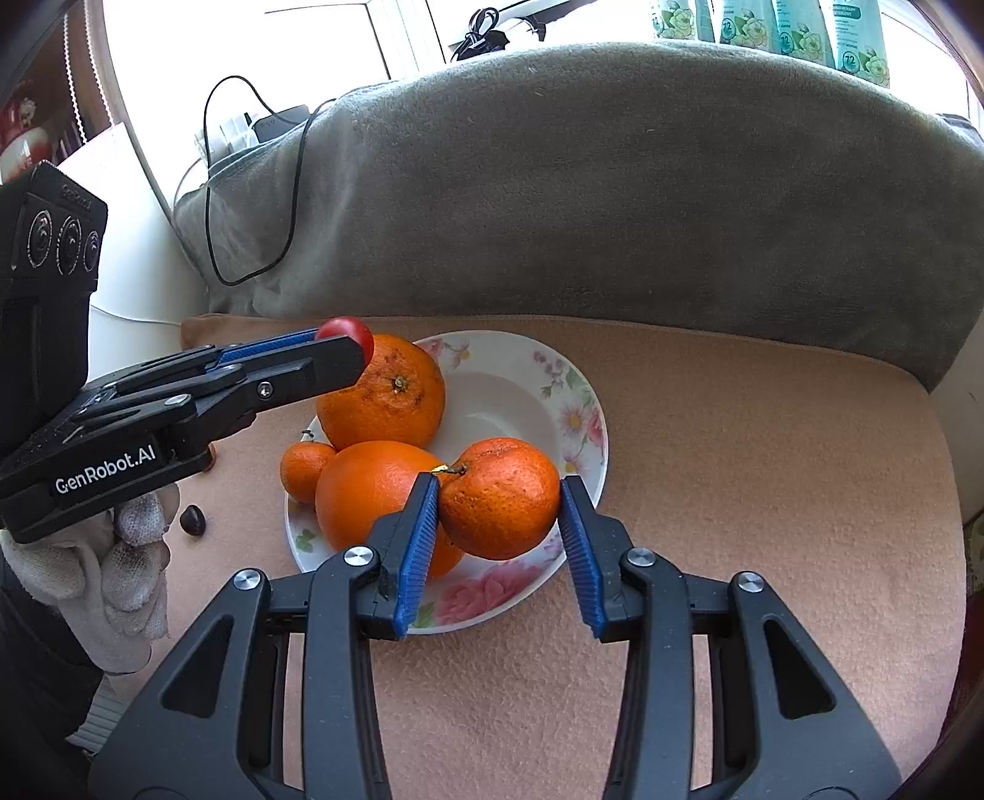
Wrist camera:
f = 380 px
**Question:** Estimate the camera-relative 3D coordinates of the tangerine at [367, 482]. Units: cm. Axes: x right, y forward, z up.
**Answer:** [-5.0, 14.0, -3.7]

